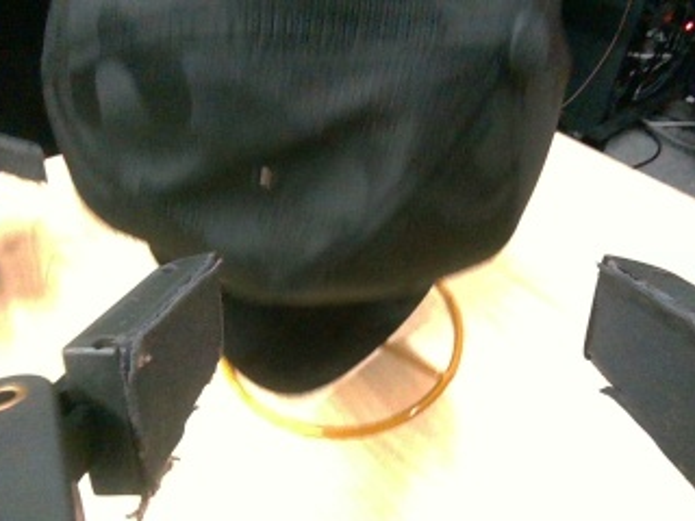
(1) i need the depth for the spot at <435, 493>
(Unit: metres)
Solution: About 0.236 m.
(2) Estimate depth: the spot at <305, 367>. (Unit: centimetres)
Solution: 28.5 cm from the camera.
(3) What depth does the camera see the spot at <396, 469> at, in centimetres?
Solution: I'd estimate 24.5 cm.
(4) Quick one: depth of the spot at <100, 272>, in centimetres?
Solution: The camera is 35.3 cm from the spot at <100, 272>.
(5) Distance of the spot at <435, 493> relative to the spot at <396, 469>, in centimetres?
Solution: approx 2.2 cm
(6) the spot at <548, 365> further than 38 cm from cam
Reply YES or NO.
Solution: NO
